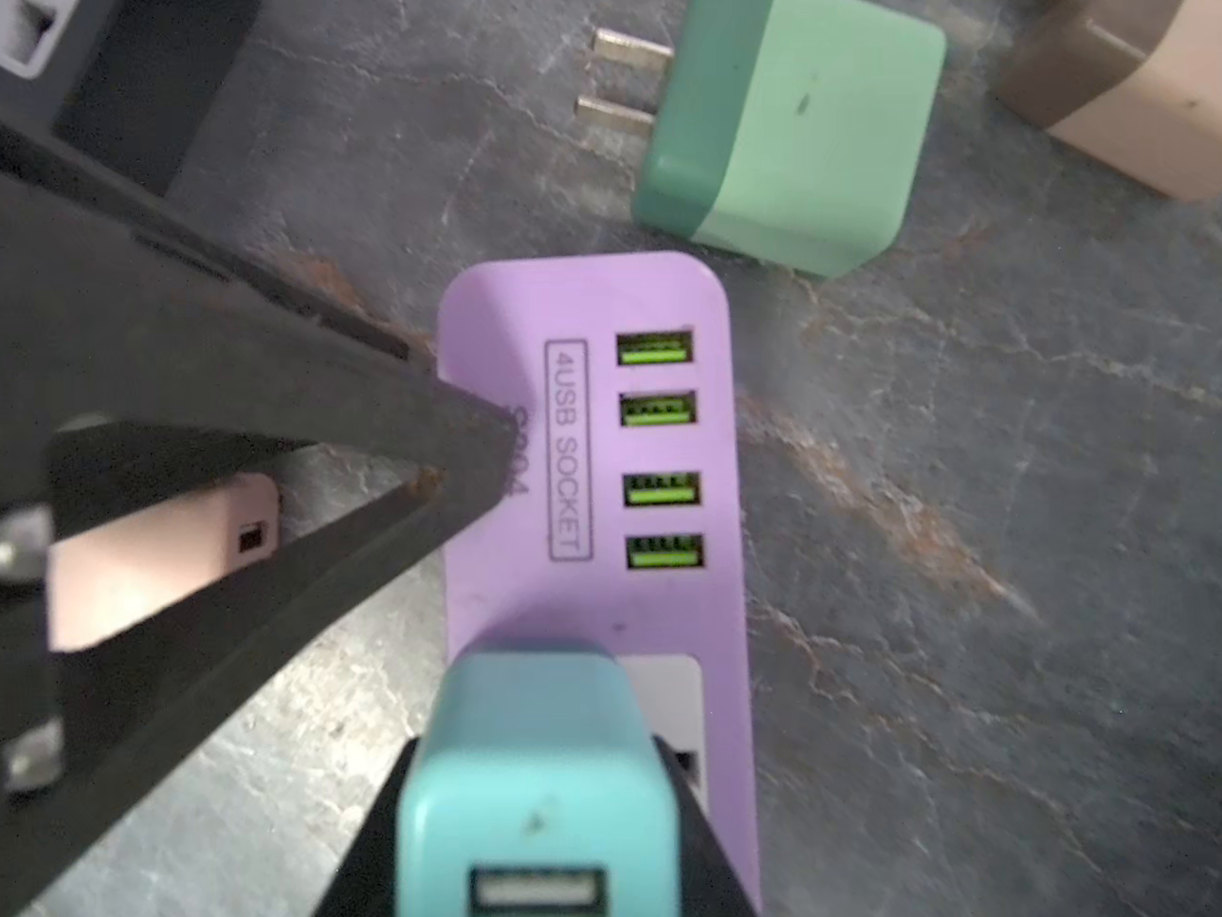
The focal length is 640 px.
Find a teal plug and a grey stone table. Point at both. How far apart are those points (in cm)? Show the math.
Teal plug: pixel (535, 857), depth ≈ 6.2 cm
Grey stone table: pixel (1086, 554), depth ≈ 13.0 cm
Difference in the image plane ≈ 11.3 cm
Depth difference = 13.0 − 6.2 = 6.8 cm
Total distance = √(difference in the image plane² + depth difference²) = √(11.3² + 6.8²) = 13.2 cm
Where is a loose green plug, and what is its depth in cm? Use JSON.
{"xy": [791, 130], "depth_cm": 11.1}
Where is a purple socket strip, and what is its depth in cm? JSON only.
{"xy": [584, 454], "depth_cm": 10.5}
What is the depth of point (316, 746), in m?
0.135
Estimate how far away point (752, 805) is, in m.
0.100
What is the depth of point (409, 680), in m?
0.135
